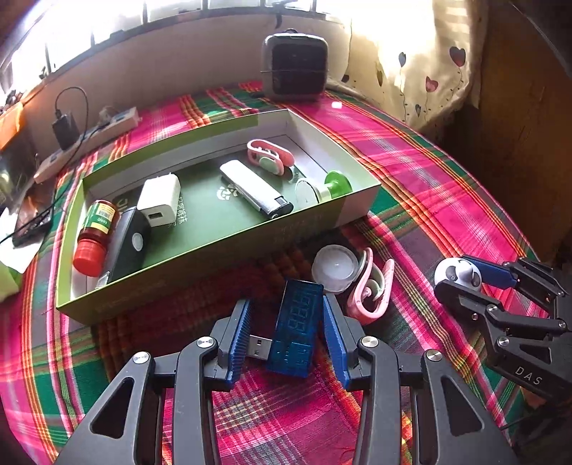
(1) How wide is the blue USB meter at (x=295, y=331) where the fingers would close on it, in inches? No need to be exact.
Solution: roughly 1 in
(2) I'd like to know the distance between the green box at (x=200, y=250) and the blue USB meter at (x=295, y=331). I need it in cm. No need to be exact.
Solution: roughly 6 cm
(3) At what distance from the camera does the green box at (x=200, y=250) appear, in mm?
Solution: roughly 107 mm
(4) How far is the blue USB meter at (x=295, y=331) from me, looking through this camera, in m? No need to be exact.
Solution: roughly 0.11 m
